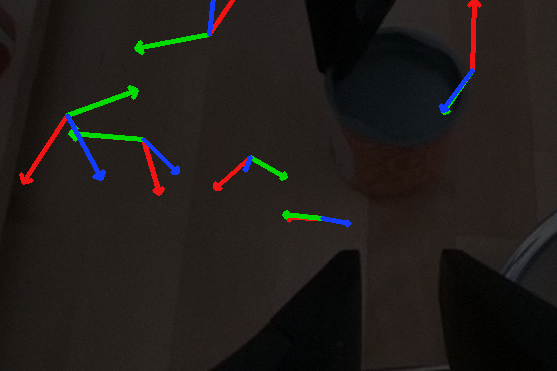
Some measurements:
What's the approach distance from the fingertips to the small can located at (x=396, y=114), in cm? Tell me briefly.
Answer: Looks like 15.2 centimeters.
